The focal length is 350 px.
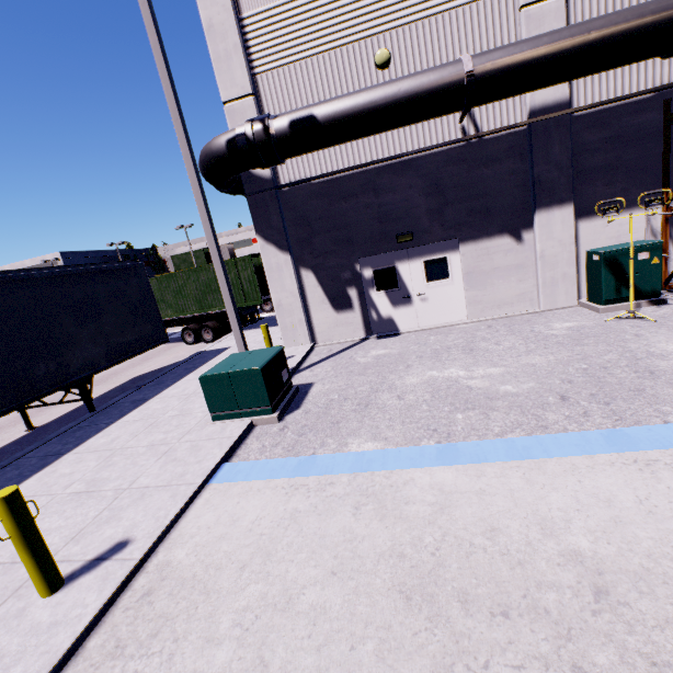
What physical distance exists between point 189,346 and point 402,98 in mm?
14106

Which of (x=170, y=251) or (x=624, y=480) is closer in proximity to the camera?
(x=624, y=480)

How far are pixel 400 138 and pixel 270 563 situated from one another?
407 inches

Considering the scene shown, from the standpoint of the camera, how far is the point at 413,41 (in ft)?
30.1

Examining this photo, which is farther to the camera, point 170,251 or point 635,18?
point 170,251

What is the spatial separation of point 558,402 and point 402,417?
2379mm

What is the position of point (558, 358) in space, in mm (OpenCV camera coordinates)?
(4372, 445, 6880)

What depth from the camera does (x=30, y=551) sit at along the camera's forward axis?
3.45 metres

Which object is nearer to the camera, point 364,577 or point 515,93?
point 364,577

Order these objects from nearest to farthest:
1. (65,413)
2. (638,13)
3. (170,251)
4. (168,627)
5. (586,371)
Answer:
1. (168,627)
2. (586,371)
3. (638,13)
4. (65,413)
5. (170,251)

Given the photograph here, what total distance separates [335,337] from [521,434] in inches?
294

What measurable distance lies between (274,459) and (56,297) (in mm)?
7275

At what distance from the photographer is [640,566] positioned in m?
2.74

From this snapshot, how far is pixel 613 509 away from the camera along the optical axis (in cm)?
330

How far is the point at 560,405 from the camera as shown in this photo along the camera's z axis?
5.28 meters

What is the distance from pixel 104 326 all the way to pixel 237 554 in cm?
853

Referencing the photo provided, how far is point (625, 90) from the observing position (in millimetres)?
8715

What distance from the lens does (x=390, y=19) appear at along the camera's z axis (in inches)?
360

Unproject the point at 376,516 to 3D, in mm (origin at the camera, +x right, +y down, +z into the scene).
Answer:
(437, 1974, 3822)

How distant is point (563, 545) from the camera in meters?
3.05

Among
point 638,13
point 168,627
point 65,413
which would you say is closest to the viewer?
point 168,627

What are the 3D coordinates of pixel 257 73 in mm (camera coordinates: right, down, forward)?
(-2248, -7422, 9986)

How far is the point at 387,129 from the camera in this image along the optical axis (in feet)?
29.0
